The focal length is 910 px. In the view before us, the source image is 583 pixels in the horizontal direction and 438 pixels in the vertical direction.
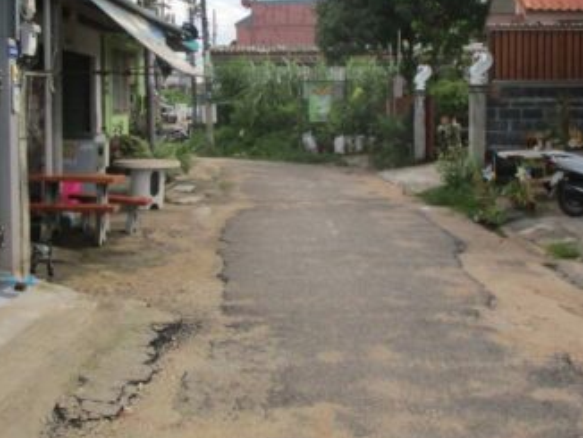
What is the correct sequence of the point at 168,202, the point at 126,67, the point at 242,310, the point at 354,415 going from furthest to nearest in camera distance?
the point at 126,67, the point at 168,202, the point at 242,310, the point at 354,415

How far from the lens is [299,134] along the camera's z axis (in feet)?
84.4

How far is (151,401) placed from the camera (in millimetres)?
4793

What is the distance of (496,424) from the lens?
14.5 ft

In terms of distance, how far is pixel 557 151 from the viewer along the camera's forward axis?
12667mm

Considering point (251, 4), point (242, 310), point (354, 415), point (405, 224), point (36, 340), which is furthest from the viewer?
point (251, 4)

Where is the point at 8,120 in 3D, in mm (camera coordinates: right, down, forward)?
(-2138, -742, 6835)

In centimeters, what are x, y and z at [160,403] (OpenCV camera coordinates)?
(-68, 94, 476)

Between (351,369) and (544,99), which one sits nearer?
(351,369)

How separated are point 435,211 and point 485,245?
2.97 meters

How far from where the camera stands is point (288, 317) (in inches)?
260

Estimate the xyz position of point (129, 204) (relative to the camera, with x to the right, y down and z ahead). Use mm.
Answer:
(-1775, -159, 10003)

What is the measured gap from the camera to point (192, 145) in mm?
27686

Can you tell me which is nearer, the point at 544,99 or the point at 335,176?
the point at 544,99

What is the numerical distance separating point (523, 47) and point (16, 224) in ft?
33.6

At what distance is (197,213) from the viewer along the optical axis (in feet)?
41.6

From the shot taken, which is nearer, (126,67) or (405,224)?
(405,224)

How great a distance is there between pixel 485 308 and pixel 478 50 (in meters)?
8.72

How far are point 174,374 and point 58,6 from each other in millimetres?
6140

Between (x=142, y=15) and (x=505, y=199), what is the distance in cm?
542

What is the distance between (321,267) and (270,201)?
5.90 meters

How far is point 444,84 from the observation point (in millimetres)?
20064

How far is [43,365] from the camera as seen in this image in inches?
207
